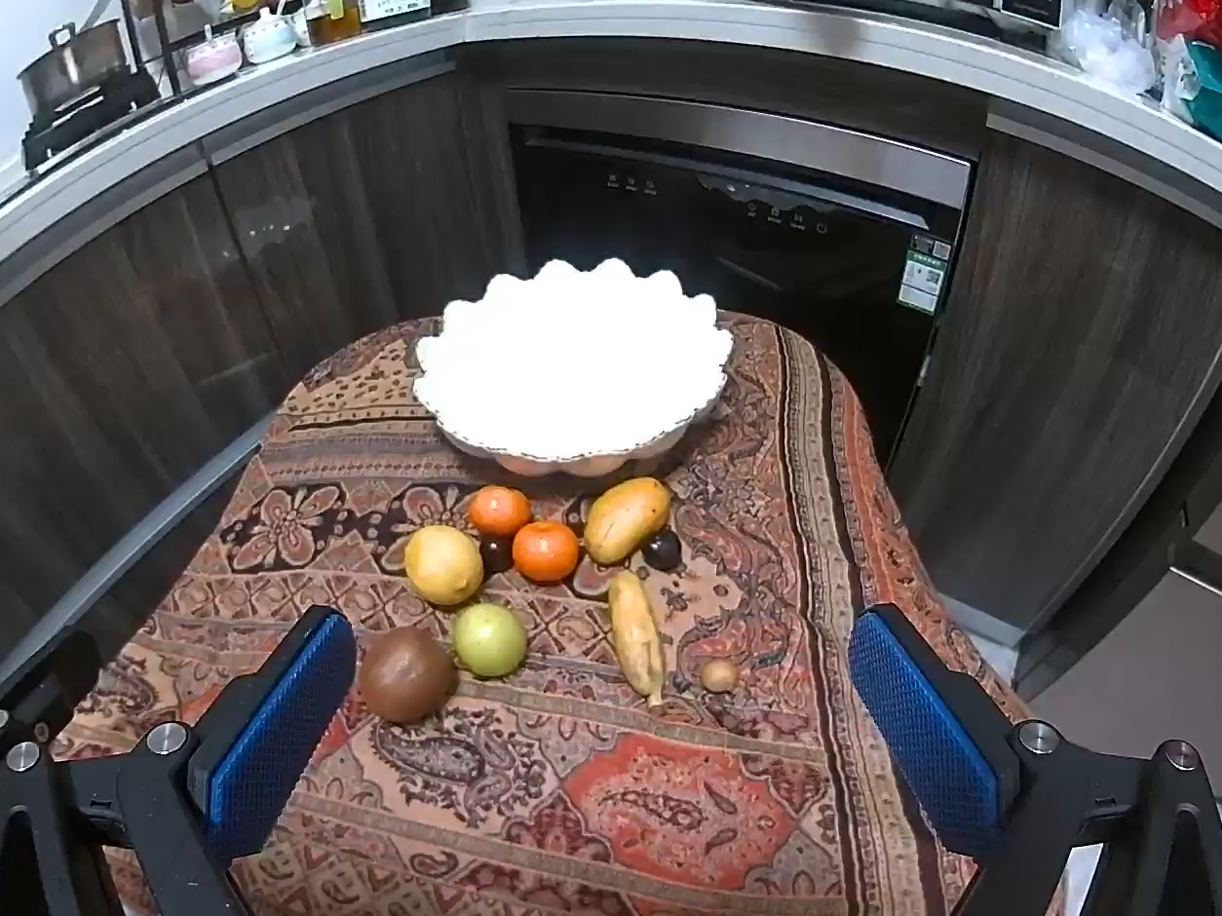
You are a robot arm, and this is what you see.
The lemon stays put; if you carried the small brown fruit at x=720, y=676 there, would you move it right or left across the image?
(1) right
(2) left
2
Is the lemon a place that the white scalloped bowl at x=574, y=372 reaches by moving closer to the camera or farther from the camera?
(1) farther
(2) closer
2
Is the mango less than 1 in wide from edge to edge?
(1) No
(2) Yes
1
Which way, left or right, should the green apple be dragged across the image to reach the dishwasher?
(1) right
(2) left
1
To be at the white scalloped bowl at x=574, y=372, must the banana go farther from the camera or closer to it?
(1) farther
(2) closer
1
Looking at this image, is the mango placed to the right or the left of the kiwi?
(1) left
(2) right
2
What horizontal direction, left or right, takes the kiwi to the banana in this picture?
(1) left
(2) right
2
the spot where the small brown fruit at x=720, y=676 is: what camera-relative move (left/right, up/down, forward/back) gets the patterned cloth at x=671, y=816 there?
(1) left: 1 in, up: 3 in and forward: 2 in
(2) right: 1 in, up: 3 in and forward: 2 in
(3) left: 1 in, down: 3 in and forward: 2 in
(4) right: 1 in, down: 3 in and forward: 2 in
2
